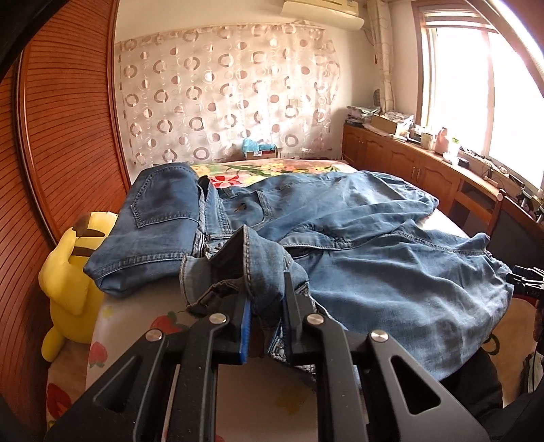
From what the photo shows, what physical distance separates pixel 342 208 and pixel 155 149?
2.030 meters

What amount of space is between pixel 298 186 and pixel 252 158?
153.5 cm

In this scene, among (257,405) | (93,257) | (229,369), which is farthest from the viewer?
(93,257)

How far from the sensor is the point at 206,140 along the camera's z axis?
186.3 cm

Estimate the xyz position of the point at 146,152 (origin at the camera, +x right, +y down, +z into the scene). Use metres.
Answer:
(-1.199, -0.763, 1.754)

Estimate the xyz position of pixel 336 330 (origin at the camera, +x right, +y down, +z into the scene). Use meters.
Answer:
(0.024, 0.035, 0.065)

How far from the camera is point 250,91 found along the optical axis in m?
1.685

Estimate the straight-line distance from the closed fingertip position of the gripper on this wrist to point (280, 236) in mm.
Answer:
149

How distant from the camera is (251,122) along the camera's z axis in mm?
1863

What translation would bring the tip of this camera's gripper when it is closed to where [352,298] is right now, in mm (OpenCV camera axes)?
(88, 36, 68)

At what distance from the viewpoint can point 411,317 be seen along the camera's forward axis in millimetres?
177

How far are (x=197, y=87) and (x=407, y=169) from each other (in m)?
1.939

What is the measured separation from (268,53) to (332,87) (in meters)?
0.737

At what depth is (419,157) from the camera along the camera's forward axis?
3.904 ft

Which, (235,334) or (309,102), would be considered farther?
(309,102)

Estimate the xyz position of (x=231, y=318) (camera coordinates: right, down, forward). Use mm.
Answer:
(-14, 35, 77)

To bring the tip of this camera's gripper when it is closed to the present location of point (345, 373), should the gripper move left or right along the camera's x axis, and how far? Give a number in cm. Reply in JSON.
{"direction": "right", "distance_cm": 2.2}

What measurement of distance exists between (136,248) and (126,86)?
2108 mm

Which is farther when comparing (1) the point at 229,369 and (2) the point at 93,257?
(2) the point at 93,257

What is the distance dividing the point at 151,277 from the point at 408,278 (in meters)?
0.310

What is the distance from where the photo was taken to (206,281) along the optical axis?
164 millimetres

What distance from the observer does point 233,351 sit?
6.1 cm

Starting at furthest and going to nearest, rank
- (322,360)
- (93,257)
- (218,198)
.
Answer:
(218,198) > (93,257) > (322,360)

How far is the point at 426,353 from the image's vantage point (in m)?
0.138

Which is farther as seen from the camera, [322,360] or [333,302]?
[333,302]

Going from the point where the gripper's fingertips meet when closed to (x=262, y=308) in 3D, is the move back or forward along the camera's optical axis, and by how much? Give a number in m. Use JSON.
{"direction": "back", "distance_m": 0.032}

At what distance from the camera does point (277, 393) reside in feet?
0.451
